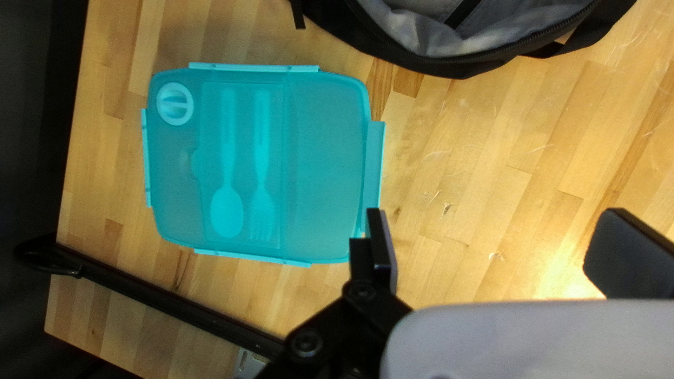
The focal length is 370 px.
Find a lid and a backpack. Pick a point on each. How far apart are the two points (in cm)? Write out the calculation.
Lid: at (263, 138), depth ≈ 32.9 cm
Backpack: at (448, 38), depth ≈ 33.3 cm
Difference in the image plane ≈ 18.9 cm
Depth difference = 33.3 - 32.9 = 0.4 cm
Total distance = √(difference in the image plane² + depth difference²) = √(18.9² + 0.4²) = 18.9 cm
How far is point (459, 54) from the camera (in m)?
0.322
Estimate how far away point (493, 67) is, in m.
0.362
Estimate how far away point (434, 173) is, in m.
0.404
